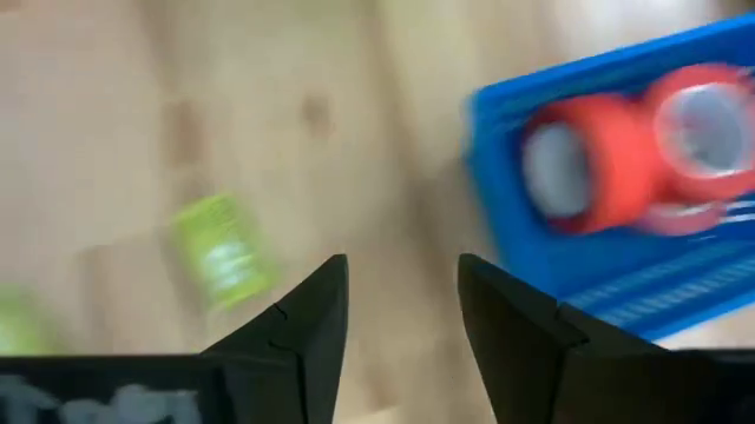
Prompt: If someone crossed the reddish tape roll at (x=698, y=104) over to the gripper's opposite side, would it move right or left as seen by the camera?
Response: Left.

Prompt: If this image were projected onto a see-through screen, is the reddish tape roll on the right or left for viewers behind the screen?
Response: Left.

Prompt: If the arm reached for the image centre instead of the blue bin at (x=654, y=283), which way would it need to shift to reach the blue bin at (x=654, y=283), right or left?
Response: Right.

